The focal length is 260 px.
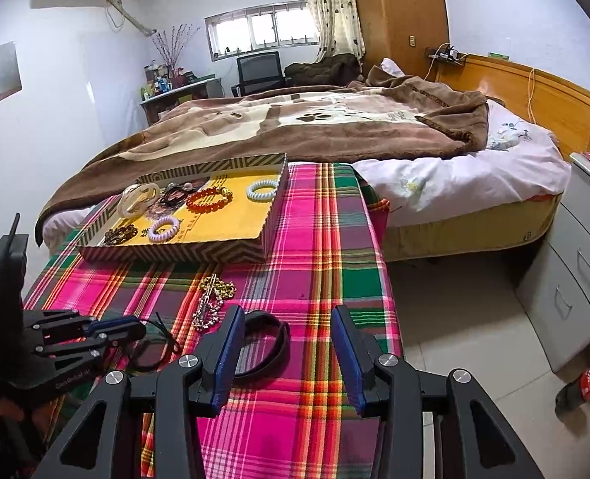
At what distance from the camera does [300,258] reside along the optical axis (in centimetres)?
27.4

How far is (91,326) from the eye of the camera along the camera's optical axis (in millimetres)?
164

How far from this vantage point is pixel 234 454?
126 millimetres

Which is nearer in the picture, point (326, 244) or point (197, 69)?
point (326, 244)

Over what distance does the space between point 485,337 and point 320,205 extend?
0.764m

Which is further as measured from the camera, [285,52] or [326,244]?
[285,52]

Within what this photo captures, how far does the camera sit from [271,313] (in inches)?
8.01

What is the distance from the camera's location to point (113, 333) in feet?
0.559

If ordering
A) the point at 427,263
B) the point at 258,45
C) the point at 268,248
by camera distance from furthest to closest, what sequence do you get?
1. the point at 258,45
2. the point at 427,263
3. the point at 268,248

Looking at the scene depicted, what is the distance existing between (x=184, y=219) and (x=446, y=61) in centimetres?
195.0

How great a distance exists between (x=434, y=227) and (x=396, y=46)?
1.705 metres

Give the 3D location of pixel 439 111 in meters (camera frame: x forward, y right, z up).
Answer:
(0.837, 0.602, 0.537)

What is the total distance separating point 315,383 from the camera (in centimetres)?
16.8

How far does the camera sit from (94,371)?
130 millimetres

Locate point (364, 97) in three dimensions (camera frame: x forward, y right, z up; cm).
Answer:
(121.4, 38.7, 78.4)

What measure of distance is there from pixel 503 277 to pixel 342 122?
2.961 feet

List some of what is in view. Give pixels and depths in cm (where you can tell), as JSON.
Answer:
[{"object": "brown blanket", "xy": [308, 128], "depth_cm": 79.4}, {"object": "cola bottle", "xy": [589, 380]}, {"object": "black band", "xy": [265, 343]}]

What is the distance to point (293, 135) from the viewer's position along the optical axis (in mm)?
759
